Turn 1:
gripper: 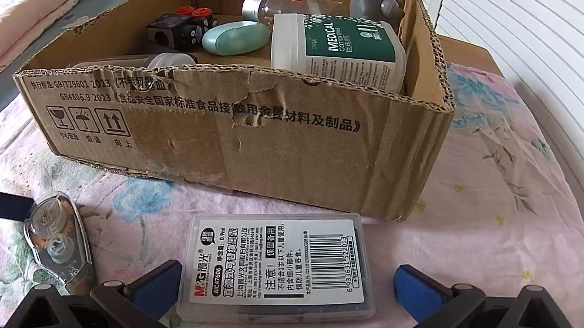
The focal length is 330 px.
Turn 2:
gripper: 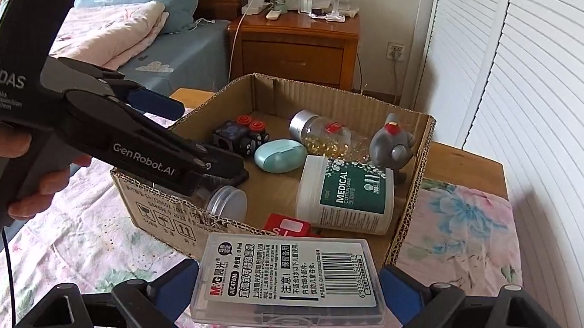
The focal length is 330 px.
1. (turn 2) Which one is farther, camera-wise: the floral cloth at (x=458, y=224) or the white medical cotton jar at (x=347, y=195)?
floral cloth
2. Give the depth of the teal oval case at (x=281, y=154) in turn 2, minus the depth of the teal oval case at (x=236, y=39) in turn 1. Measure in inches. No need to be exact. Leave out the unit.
4
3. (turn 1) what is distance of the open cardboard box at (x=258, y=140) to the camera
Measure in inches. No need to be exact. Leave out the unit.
6
